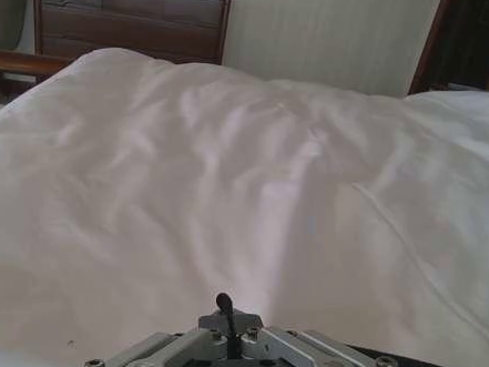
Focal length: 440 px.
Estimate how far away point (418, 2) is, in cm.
311.9
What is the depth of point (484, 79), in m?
3.07
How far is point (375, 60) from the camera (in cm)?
328.8
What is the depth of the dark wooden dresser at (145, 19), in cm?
258.5
